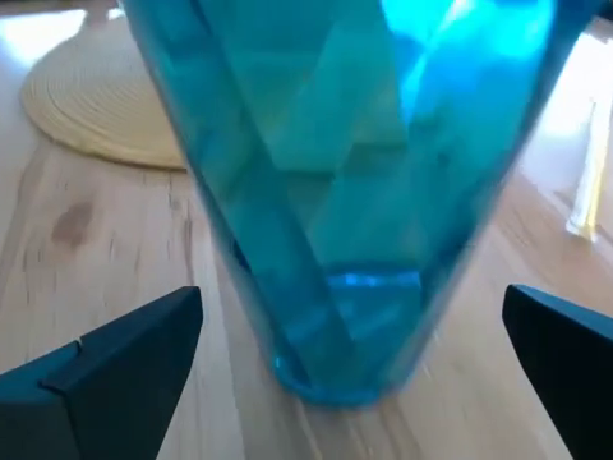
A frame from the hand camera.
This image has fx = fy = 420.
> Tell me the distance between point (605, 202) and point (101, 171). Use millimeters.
265 mm
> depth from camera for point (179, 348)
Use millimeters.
95 mm
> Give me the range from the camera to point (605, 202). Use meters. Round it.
0.20 m
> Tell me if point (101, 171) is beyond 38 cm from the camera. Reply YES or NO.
NO
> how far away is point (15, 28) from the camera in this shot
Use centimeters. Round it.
39 cm
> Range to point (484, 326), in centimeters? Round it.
16 cm
